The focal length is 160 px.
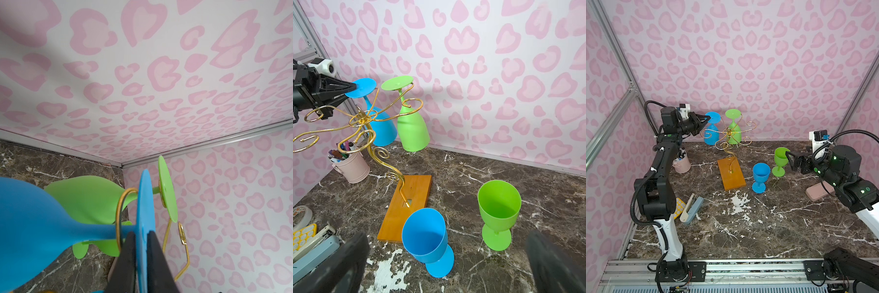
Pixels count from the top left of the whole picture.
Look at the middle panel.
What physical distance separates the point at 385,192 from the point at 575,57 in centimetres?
66.2

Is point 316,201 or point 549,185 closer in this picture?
point 549,185

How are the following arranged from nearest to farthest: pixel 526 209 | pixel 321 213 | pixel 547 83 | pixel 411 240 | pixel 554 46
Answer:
pixel 411 240, pixel 554 46, pixel 547 83, pixel 526 209, pixel 321 213

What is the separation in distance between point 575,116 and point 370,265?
67.2 centimetres

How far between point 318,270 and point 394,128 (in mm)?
432

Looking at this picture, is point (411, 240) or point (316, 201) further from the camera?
point (316, 201)

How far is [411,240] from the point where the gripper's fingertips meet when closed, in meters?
0.281

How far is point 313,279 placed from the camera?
0.211 ft

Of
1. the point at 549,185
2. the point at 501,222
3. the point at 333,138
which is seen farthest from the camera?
the point at 333,138

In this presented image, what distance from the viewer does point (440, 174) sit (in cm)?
61.2

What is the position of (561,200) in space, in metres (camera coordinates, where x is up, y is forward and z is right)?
(-0.145, 0.456, 0.352)

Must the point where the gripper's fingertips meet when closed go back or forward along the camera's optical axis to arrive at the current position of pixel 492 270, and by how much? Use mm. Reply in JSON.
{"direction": "forward", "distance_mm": 284}

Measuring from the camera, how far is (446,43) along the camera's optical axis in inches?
18.84

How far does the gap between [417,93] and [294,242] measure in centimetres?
59.4

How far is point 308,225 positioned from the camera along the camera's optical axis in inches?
21.87

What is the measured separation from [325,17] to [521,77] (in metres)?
0.692

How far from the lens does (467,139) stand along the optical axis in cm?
66.3

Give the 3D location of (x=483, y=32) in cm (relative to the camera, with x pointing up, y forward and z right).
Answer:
(27.5, 42.1, 11.6)

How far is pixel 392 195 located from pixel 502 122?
0.449 metres

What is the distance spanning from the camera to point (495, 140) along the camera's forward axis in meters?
0.604

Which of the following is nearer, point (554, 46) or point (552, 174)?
point (554, 46)

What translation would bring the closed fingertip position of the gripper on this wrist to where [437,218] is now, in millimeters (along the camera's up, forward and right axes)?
(-91, 251, -9)

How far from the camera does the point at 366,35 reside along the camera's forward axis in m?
0.573

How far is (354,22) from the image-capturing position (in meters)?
0.560

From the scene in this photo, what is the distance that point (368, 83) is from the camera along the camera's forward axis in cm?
41.1

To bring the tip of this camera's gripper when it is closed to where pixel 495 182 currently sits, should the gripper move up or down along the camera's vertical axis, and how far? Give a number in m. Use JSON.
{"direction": "down", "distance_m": 0.023}

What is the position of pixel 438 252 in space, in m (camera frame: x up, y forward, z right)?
(-0.181, 0.298, -0.001)
